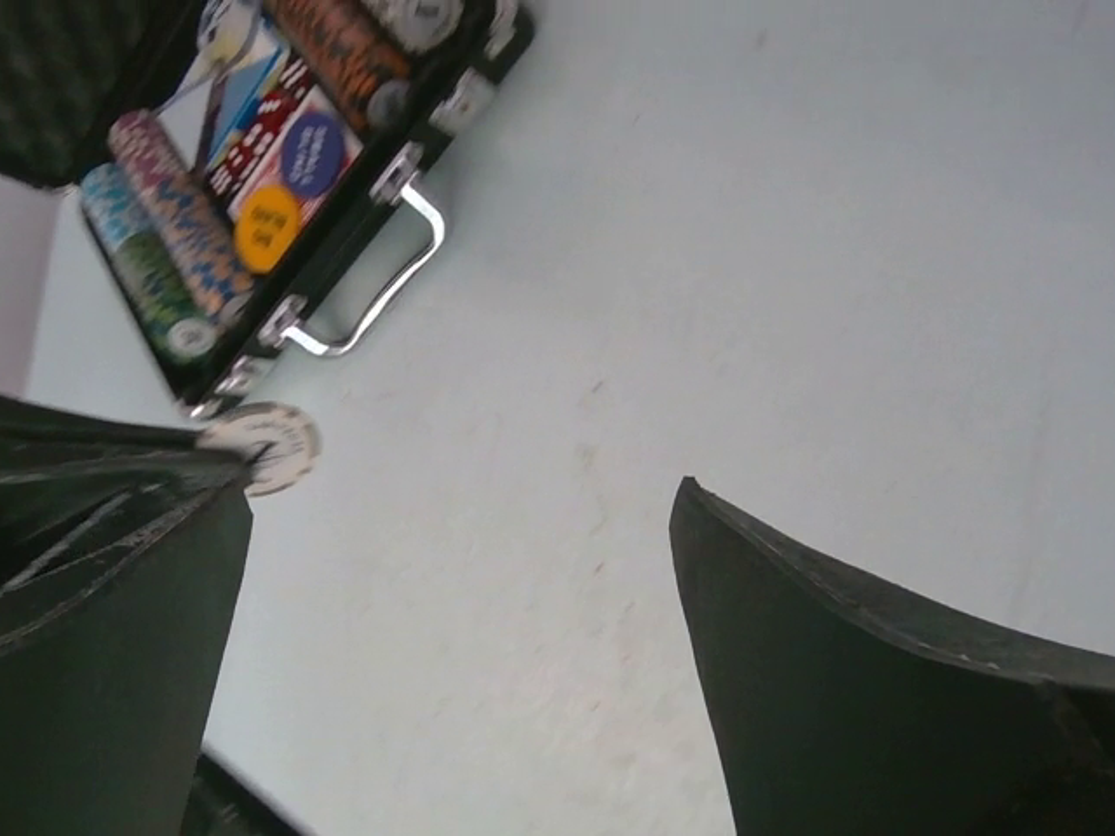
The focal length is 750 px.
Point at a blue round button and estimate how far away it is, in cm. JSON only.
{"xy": [312, 161], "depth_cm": 40.6}
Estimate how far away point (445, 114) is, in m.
0.359
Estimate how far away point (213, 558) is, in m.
0.128
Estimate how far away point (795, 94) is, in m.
0.300
